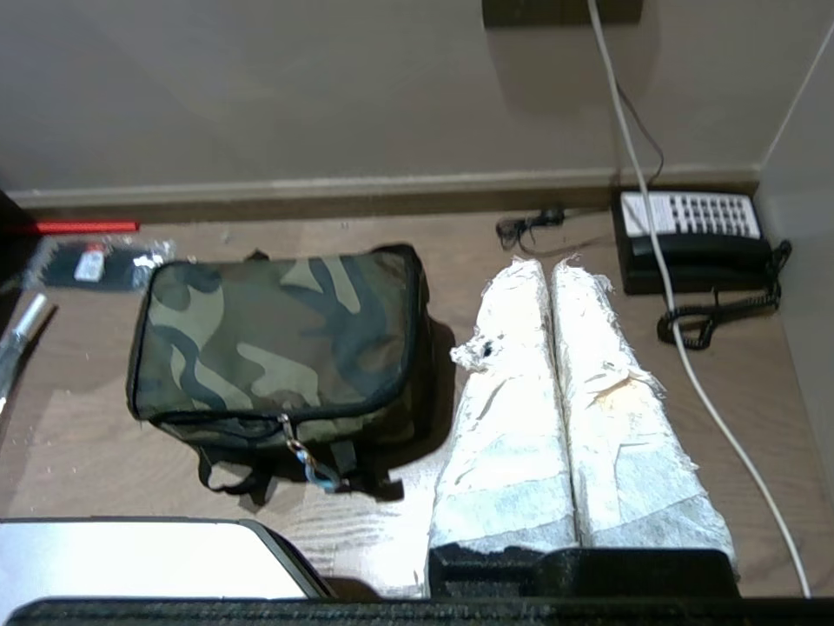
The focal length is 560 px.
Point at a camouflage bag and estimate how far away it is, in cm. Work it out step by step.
Pixel: (281, 372)
Edge pixels: (272, 260), (285, 466)
Span in the image = sqrt((285 - 272)**2 + (466 - 260)**2) = 206 px
True span ~ 24.2 cm
Distance from the camera = focal length * true span / span in the image = 560 * 24.2 / 206 = 65.8 cm
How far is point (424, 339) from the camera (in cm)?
66.3
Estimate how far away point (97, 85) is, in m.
0.704
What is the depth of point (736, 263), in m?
0.792
